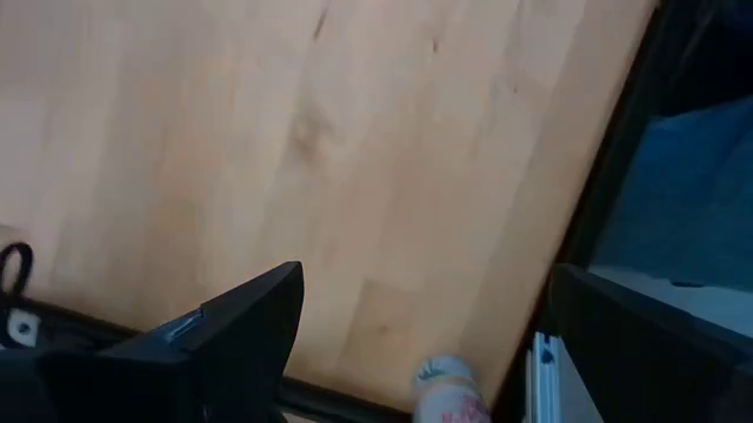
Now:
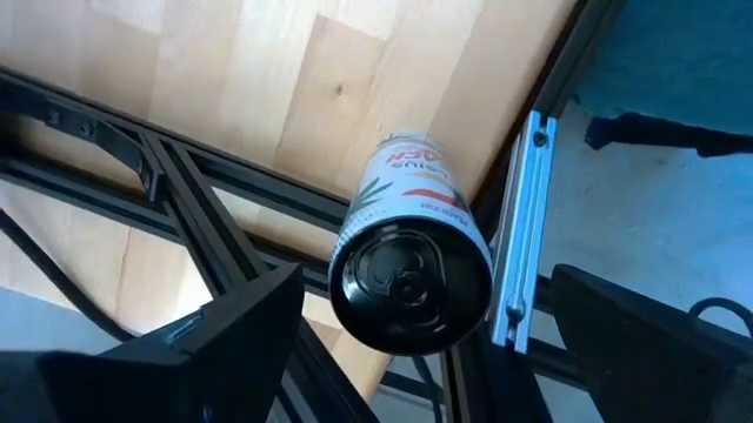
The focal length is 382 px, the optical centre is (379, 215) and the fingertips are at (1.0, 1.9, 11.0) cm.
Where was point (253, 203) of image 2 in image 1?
[310, 420]
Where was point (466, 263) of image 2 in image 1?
out of view
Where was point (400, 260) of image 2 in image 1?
out of view
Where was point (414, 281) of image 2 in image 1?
out of view
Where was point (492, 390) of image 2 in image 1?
out of view
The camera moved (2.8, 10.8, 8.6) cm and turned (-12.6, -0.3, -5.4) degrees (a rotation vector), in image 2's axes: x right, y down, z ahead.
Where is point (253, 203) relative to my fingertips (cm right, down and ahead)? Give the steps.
In image 1: (310, 420)
Lens distortion: small
With the camera's turn undone = (310, 420) rotated by (12.6, 0.3, 5.4) degrees = (304, 315)
Disparity in y = 315 - 203 = 112 px
Pixels from centre = 315 - 215 = 100 px
Depth = (focal length * move down - pixels from centre * move ahead) / disparity = (382 * 10.8 - 100 * 8.6) / 112 = (4125.6 - 860) / 112 = 3265.6 / 112 = 29.2 cm
Right of the camera = (x - centre x) * depth / focal length = (253 - 379) * 29.2 / 382 = -9.6 cm
Down from the camera = (y - centre y) * depth / focal length = (203 - 215) * 29.2 / 382 = -0.9 cm
From the fingertips = (right, down, depth) - fingertips = (-9.6, -0.9, 29.2) - (1.0, 1.9, 11.0) = (-10.6, -2.8, 18.2) cm
Between the fingers? no
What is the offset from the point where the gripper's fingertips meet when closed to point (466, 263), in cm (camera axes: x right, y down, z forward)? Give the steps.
In image 1: out of view, so can't triangulate
Estimated depth: about 13.4 cm
Right of the camera = (x - centre x) * depth / focal length = (466 - 379) * 13.4 / 382 = 3.1 cm
Down from the camera = (y - centre y) * depth / focal length = (263 - 215) * 13.4 / 382 = 1.7 cm
From the fingertips = (right, down, depth) - fingertips = (3.1, 1.7, 13.4) - (1.0, 1.9, 11.0) = (2.1, -0.2, 2.4) cm
Between the fingers? no
